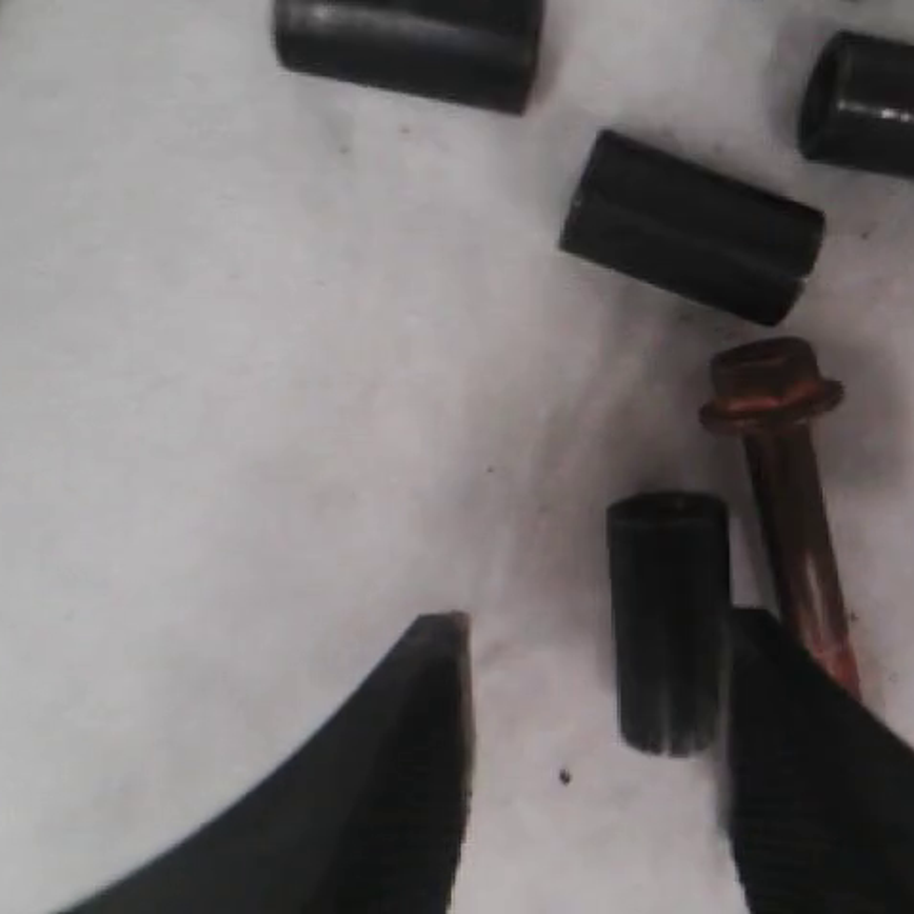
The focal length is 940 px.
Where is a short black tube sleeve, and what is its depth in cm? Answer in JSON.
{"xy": [671, 617], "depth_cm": 12.9}
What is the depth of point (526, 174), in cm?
13.6
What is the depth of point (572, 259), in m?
0.14
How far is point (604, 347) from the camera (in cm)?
14.0
